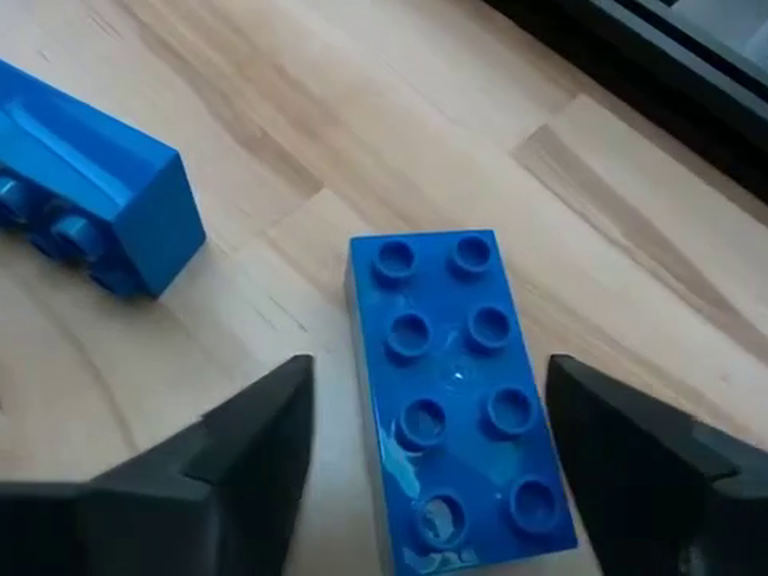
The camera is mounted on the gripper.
Prompt: What's the fingertip-to-target distance if the target is the blue block near column 56, row 173, in cm?
Response: 8.1 cm

